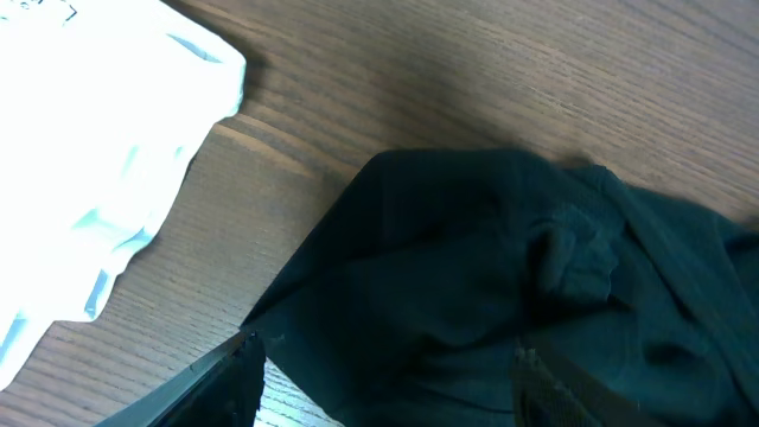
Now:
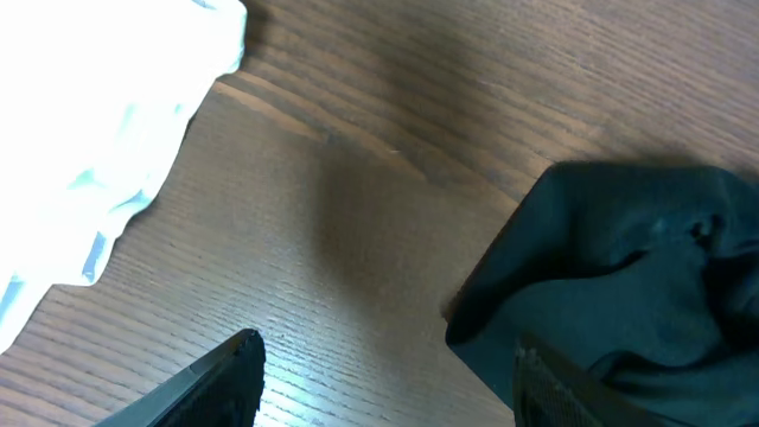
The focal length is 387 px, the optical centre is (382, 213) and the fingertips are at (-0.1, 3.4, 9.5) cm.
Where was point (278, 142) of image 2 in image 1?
[274, 181]
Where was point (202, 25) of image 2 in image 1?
[201, 76]
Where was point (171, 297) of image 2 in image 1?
[170, 331]
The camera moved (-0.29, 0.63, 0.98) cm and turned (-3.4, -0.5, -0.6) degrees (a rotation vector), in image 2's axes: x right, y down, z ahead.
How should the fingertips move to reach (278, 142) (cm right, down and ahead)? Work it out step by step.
Match in image 1: (274, 181)
Lens distortion: small
With the camera's turn undone = (274, 181) rotated by (3.4, 0.5, 0.6) degrees = (277, 157)
Disparity in y = 157 - 142 = 15 px
Pixels from centre = 157 - 213 = -56 px
Depth = (focal length · move down - pixels from centre · move ahead) / disparity = (387 · 0.63 - (-56) · 0.98) / 15 = (243.81 - (-54.88)) / 15 = 298.69 / 15 = 19.9 cm
Right of the camera = (x - centre x) · depth / focal length = (278 - 382) · 19.9 / 387 = -5.3 cm
Down from the camera = (y - centre y) · depth / focal length = (142 - 213) · 19.9 / 387 = -3.7 cm
From the fingertips = (right, down, depth) - fingertips = (-5.3, -3.7, 19.9) - (-0.1, 3.4, 9.5) = (-5.2, -7.1, 10.4) cm
Between the fingers? no
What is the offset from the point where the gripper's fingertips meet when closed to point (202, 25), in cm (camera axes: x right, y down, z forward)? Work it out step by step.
Match in image 1: (201, 76)
Lens distortion: small
With the camera's turn undone = (201, 76) rotated by (3.4, 0.5, 0.6) degrees = (203, 48)
Disparity in y = 48 - 25 = 23 px
Pixels from centre = 48 - 213 = -165 px
Depth = (focal length · move down - pixels from centre · move ahead) / disparity = (387 · 0.63 - (-165) · 0.98) / 23 = (243.81 - (-161.7)) / 23 = 405.51 / 23 = 17.6 cm
Right of the camera ≈ -8.4 cm
Down from the camera ≈ -8.7 cm
From the fingertips = (right, down, depth) - fingertips = (-8.4, -8.7, 17.6) - (-0.1, 3.4, 9.5) = (-8.3, -12.1, 8.1) cm
Between the fingers? no
